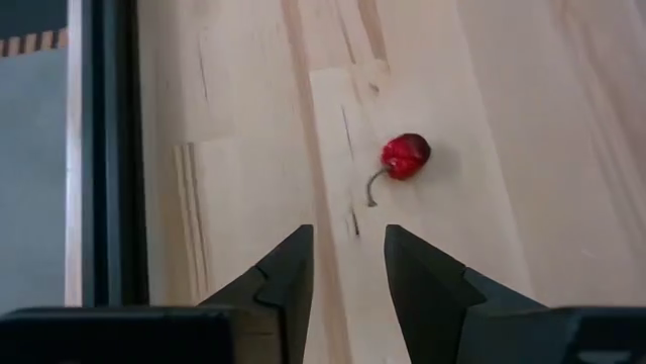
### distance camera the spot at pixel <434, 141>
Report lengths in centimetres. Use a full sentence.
The spot at pixel <434, 141> is at a depth of 16.6cm.

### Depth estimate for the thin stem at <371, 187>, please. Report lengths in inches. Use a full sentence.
The estimated depth of the thin stem at <371, 187> from the camera is 6.4in.

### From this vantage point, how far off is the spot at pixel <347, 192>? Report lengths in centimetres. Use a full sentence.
Along the camera's viewing axis, the spot at pixel <347, 192> is 16.4cm out.

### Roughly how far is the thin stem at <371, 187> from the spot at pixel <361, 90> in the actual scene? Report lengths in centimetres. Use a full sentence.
The thin stem at <371, 187> and the spot at pixel <361, 90> are 5.3cm apart.

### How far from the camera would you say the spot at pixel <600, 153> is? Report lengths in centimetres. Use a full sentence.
Looking through the camera, the spot at pixel <600, 153> is about 15.8cm away.

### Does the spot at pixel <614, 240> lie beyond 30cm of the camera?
No

